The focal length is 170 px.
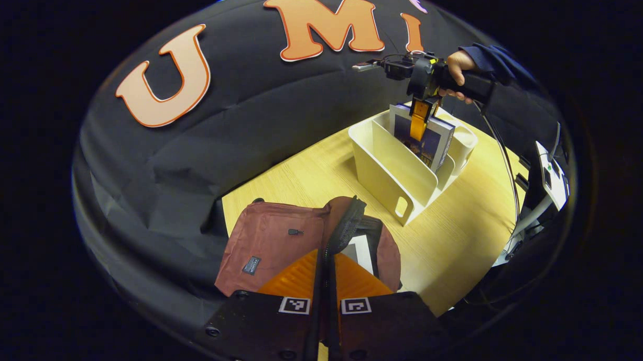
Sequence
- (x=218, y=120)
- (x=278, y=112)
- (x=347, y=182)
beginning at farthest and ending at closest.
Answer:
(x=347, y=182) > (x=278, y=112) > (x=218, y=120)

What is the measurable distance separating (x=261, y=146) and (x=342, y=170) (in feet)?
0.950

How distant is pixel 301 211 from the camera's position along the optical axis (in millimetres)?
407

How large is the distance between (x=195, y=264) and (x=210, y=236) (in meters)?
0.144

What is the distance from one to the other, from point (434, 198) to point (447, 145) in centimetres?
20.9

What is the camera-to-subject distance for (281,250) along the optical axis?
1.139 ft

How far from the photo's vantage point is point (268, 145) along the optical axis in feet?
1.760

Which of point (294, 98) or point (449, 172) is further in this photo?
point (294, 98)

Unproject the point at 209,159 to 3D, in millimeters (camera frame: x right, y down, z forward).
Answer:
(-363, -80, 453)

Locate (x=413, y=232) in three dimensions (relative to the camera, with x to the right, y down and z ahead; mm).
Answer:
(240, 151, 368)

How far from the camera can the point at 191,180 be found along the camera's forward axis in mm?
467

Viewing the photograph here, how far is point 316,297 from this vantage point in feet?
0.226

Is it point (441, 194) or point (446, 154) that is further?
point (441, 194)

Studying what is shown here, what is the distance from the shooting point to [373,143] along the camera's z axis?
461mm

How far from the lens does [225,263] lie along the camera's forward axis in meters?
0.309

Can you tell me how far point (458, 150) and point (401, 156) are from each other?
21.7 centimetres

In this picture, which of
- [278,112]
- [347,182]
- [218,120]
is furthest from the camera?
[347,182]

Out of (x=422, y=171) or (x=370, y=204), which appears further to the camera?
(x=370, y=204)

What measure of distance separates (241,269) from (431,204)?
533 millimetres

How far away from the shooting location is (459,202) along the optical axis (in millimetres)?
376

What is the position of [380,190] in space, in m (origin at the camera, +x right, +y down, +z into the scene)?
(0.149, 0.028, 0.401)

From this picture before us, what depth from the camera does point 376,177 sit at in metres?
0.382

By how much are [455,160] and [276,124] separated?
0.578m
